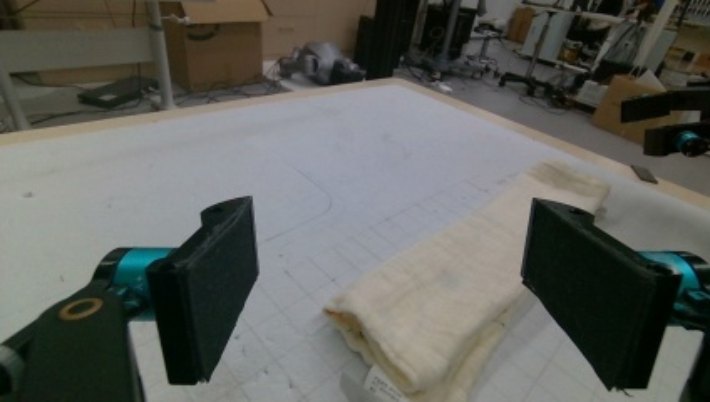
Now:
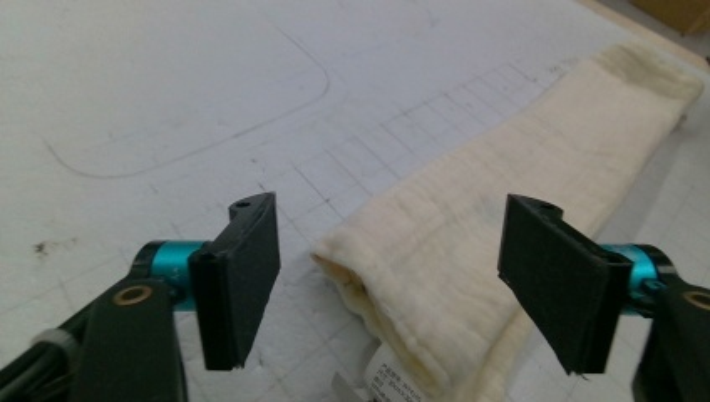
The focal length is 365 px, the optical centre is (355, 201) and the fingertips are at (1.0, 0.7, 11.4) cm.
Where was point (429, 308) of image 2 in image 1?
[405, 339]
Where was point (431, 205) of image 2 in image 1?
[405, 275]
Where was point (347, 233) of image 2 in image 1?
[347, 292]
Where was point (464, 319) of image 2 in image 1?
[430, 346]
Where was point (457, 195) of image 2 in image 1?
[424, 269]
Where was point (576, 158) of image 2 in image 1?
[512, 240]
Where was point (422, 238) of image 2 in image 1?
[399, 297]
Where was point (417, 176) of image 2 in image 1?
[395, 258]
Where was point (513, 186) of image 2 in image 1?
[465, 262]
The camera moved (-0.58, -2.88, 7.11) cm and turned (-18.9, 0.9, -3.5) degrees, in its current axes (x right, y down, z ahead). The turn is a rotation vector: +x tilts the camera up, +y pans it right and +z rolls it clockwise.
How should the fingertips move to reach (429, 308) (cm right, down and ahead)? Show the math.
In image 1: (405, 339)
Lens distortion: small
Corrected for the turn = (405, 339) rotated by (18.9, -0.9, 3.5) degrees = (392, 215)
Shift in y = 215 - 308 = -93 px
Pixels from centre = 215 - 201 = 14 px
Depth = (focal length · move down - pixels from centre · move ahead) / shift = (365 · (-2.88) - 14 · 7.11) / (-93) = (-1051.2 - 99.54) / (-93) = -1150.74 / (-93) = 12.4 cm
Right of the camera = (x - centre x) · depth / focal length = (429 - 355) · 12.4 / 365 = 2.5 cm
Down from the camera = (y - centre y) · depth / focal length = (308 - 201) · 12.4 / 365 = 3.6 cm
From the fingertips = (right, down, depth) - fingertips = (2.5, 3.6, 12.4) - (1.0, 0.7, 11.4) = (1.5, 2.9, 1.0) cm
Between the fingers? no
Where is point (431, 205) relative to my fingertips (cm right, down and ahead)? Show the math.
In image 1: (405, 275)
Lens distortion: small
Corrected for the turn = (405, 275) rotated by (18.9, -0.9, 3.5) degrees = (398, 156)
Shift in y = 156 - 205 = -49 px
Pixels from centre = 156 - 201 = -45 px
Depth = (focal length · move down - pixels from centre · move ahead) / shift = (365 · (-2.88) - (-45) · 7.11) / (-49) = (-1051.2 - (-319.95)) / (-49) = -731.25 / (-49) = 14.9 cm
Right of the camera = (x - centre x) · depth / focal length = (431 - 355) · 14.9 / 365 = 3.1 cm
Down from the camera = (y - centre y) · depth / focal length = (205 - 201) · 14.9 / 365 = 0.2 cm
From the fingertips = (right, down, depth) - fingertips = (3.1, 0.2, 14.9) - (1.0, 0.7, 11.4) = (2.1, -0.5, 3.5) cm
Between the fingers? no
